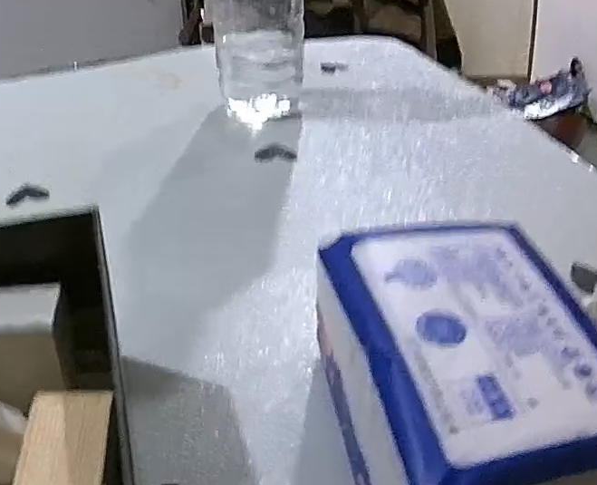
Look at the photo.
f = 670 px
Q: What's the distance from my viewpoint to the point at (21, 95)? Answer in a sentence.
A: In camera coordinates, the point at (21, 95) has a depth of 543 mm.
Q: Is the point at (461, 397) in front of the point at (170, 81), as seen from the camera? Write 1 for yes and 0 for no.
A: 1
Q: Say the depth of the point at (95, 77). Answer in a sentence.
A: In this image, the depth of the point at (95, 77) is roughly 572 mm.
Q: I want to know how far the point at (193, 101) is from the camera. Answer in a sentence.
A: From the viewpoint of this photo, the point at (193, 101) is 511 mm away.
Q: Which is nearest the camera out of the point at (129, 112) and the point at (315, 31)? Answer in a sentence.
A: Looking at the point at (129, 112) and the point at (315, 31), what sits nearer the lens is the point at (129, 112).
